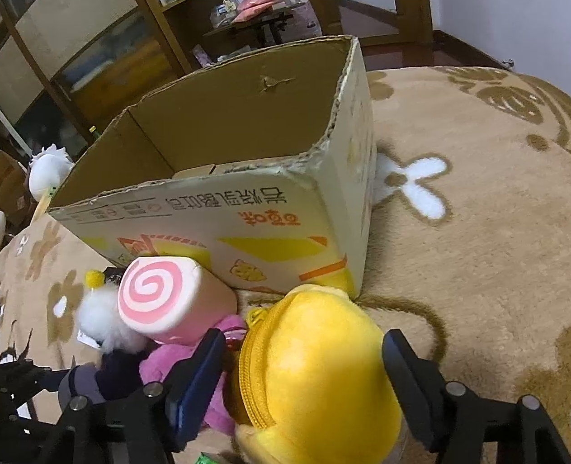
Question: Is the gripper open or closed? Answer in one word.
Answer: Open

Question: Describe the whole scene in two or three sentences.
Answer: An open cardboard box sits on a tan rug with a brown and white pattern. In front of it are several soft-looking items, including a yellow one, a purple one and a rounded pink and white one. Black gripper parts show along the bottom of the view.

Question: What distance is there between the yellow plush pouch located at <324, 382> and the spot at pixel <287, 54>?
Answer: About 20.7 centimetres

Question: What is the distance between the camera and the spot at pixel <446, 218>?
Answer: About 17.1 centimetres

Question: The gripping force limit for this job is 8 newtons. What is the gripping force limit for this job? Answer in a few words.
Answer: 8 newtons

Question: Along the viewing direction, how far away is the yellow plush pouch located at <324, 382>?
Answer: About 8.4 centimetres

Question: How far away does the spot at pixel <402, 61> sit from the point where this was shot?
Answer: About 132.3 centimetres

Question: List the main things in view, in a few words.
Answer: Cardboard box, yellow item, pink and white item, purple plush, patterned rug, black gripper

